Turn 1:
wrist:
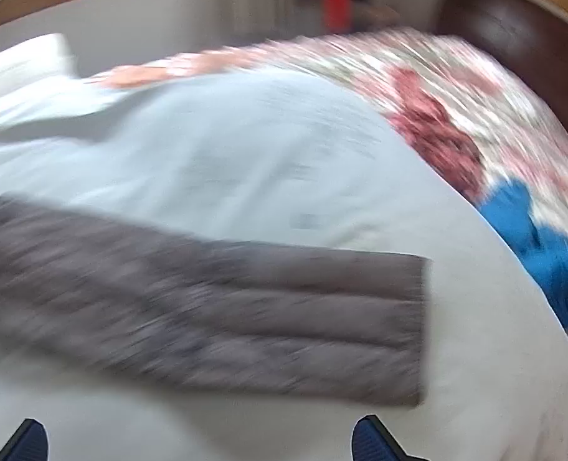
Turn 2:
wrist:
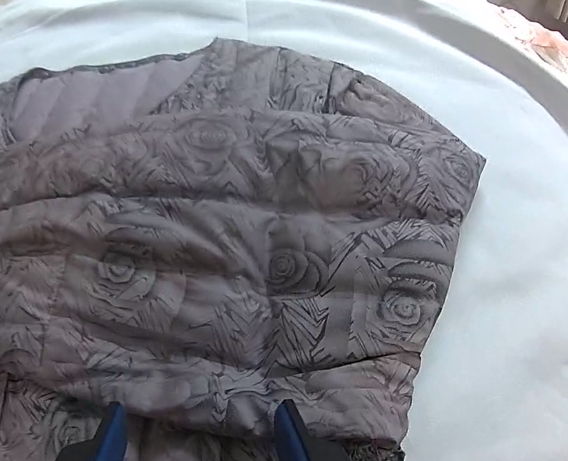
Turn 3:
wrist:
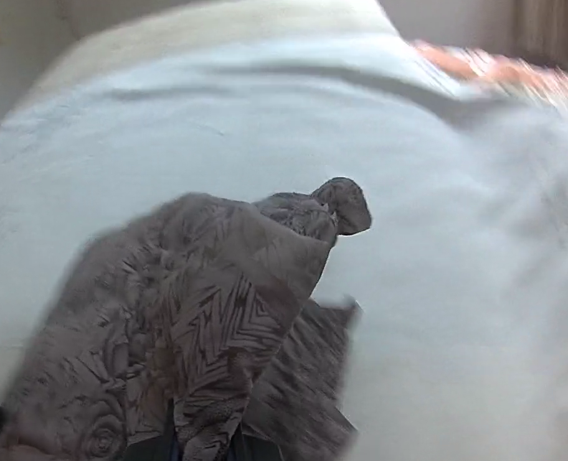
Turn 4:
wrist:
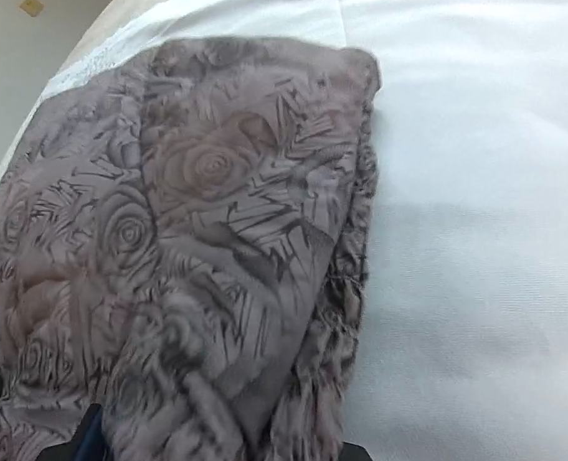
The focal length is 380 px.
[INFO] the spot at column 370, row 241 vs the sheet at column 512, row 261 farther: The spot at column 370, row 241.
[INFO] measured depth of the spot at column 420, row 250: 15.0 centimetres.
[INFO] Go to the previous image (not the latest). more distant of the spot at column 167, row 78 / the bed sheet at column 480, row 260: The spot at column 167, row 78.
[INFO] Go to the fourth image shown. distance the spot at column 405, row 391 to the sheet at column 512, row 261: 6.6 centimetres.
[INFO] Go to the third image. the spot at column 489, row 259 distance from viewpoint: 33.6 centimetres.
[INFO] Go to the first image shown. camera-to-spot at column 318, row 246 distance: 31.5 centimetres.
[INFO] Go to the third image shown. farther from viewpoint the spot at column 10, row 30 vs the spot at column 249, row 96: The spot at column 10, row 30.
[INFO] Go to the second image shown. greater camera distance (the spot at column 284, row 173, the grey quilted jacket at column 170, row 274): The spot at column 284, row 173.
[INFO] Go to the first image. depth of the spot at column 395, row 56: 152.6 centimetres.
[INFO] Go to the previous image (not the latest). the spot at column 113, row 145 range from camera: 56.0 centimetres.
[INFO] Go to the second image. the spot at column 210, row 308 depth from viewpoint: 14.7 centimetres.
